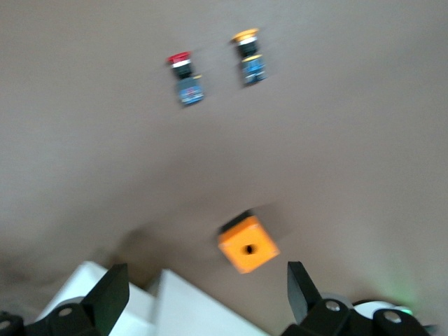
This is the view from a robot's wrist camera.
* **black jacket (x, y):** black jacket not visible
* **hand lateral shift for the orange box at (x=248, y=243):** right 55 millimeters
